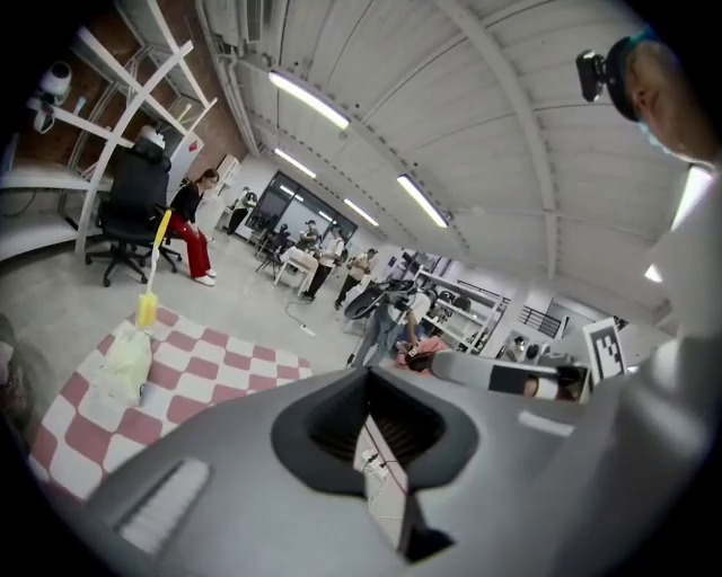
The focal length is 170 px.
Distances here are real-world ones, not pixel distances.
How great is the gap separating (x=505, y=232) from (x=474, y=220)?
1.909 feet

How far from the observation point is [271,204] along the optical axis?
4.374 m

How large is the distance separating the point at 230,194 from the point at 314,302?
4081 mm

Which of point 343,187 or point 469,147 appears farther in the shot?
point 343,187

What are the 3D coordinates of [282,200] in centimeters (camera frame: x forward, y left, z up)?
(441.9, 241.5, 252.7)

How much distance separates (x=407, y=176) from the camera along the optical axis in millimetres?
2093

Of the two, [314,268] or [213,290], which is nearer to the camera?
[213,290]

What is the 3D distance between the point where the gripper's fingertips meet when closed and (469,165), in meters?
2.507

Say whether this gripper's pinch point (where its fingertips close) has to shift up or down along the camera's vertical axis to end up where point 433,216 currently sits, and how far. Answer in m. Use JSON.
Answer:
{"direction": "up", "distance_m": 1.215}

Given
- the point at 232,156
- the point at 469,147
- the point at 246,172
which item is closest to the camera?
the point at 469,147

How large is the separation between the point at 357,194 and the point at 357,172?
693mm

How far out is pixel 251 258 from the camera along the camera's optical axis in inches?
136.04

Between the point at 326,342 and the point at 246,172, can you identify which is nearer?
the point at 326,342

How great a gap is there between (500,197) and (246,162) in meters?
6.025

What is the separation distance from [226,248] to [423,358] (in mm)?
4164

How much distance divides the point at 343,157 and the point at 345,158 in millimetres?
63

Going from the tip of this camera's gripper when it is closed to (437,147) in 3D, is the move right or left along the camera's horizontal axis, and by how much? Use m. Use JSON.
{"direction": "right", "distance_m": 0.897}

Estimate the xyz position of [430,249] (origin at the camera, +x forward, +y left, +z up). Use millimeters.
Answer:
(4889, -2004, 1084)

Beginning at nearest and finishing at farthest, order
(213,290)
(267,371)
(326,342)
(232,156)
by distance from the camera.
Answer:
1. (267,371)
2. (213,290)
3. (326,342)
4. (232,156)

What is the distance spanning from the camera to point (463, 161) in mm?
1635

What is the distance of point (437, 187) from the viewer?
94.65 inches

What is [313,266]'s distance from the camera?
3.114 meters

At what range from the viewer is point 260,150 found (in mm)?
3654

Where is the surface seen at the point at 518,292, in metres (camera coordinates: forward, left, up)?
(2.411, -2.751, -0.130)

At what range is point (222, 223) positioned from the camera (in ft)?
12.764

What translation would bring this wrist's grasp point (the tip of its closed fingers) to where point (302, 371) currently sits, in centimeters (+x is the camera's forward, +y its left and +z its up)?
(45.6, 23.5, -26.6)

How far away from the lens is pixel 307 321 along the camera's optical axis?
2.454 m
